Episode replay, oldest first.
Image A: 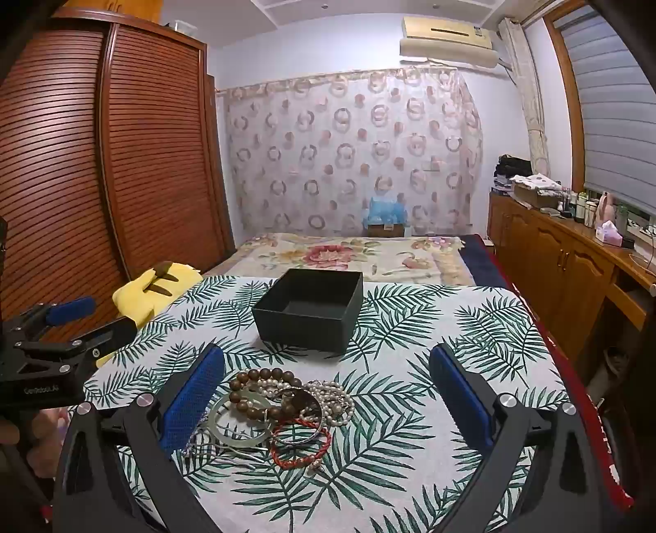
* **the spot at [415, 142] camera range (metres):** 1.83
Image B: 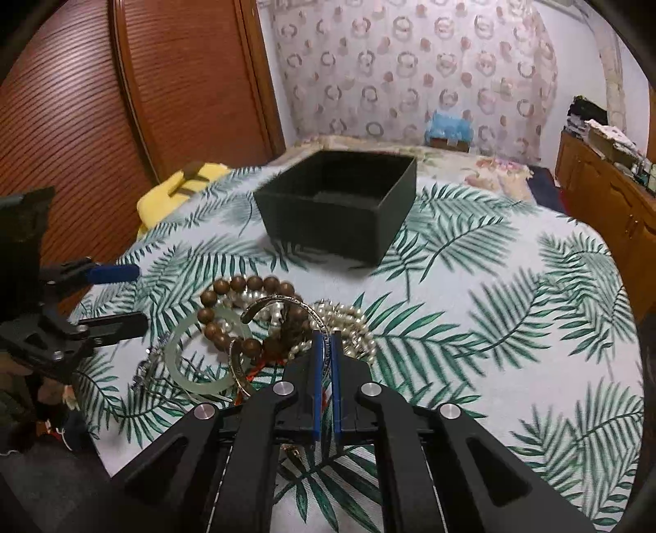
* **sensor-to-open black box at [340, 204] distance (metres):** 0.19
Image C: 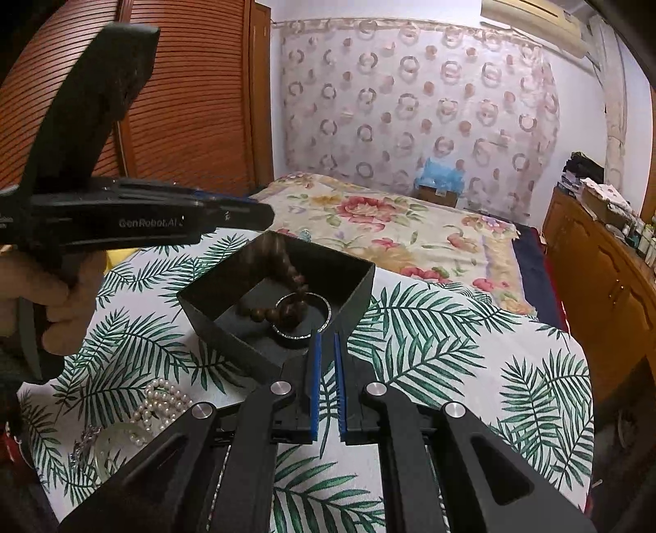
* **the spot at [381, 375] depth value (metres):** 0.19
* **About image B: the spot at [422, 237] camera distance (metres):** 0.23
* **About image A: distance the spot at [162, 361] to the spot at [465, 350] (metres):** 0.44
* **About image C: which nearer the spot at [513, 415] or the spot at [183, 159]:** spot at [513, 415]
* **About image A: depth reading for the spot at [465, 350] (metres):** 0.29
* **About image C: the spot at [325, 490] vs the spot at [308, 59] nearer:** spot at [325, 490]
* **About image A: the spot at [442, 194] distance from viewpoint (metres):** 1.95
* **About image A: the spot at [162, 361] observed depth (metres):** 0.31
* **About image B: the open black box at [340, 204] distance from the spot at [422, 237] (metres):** 0.10
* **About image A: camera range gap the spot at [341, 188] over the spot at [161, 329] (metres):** 1.74
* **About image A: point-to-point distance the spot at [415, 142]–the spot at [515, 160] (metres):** 0.90
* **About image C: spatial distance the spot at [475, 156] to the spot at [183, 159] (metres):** 1.89
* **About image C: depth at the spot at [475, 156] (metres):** 1.51
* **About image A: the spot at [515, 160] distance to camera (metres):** 1.49
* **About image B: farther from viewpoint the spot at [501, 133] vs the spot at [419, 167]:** spot at [501, 133]
